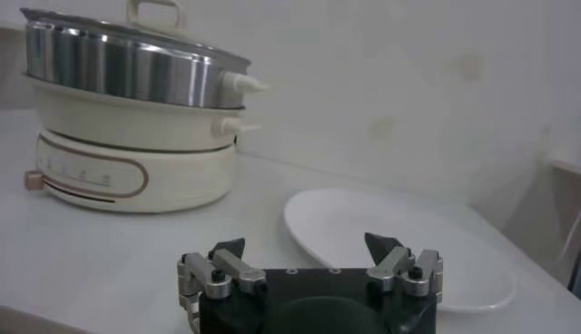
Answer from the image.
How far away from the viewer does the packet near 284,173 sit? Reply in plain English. I'd need a view that shows the packet, and this one doesn't.
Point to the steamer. 127,118
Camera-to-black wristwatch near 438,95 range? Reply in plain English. I don't see the black wristwatch anywhere in the frame.
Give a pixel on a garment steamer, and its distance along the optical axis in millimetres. The camera can't see the garment steamer from here.
